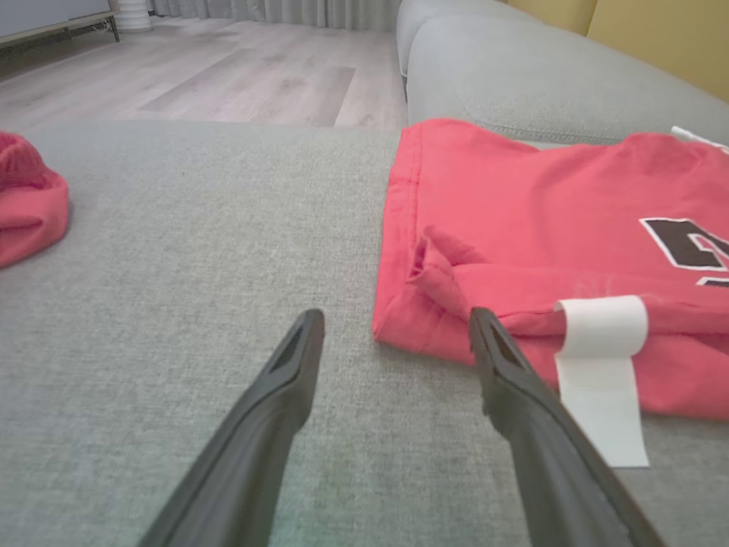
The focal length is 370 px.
> So how far away from us is the point at x=497, y=378 in this picture?
A) 2.0 in
B) 8.2 in
C) 5.1 in
D) 3.2 in
D
> Which is at less depth: the point at x=344, y=200 or the point at x=390, y=396?
A) the point at x=390, y=396
B) the point at x=344, y=200
A
> Can you tell how far the point at x=52, y=332 is from the camera?
A) 3.2 in
B) 5.6 in
B
